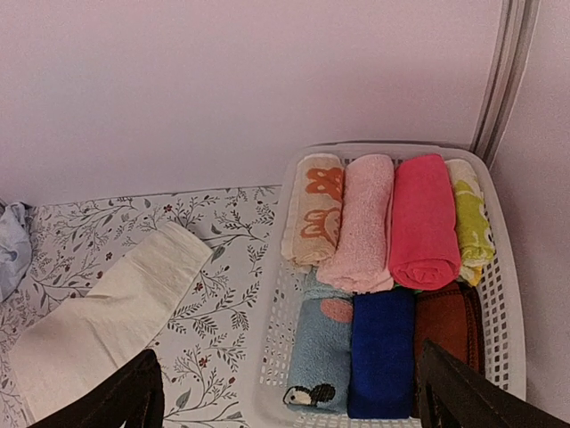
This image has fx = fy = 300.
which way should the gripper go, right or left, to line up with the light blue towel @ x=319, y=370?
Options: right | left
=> right
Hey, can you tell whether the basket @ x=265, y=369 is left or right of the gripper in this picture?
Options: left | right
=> left
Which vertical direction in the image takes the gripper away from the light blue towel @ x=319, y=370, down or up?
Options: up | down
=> up
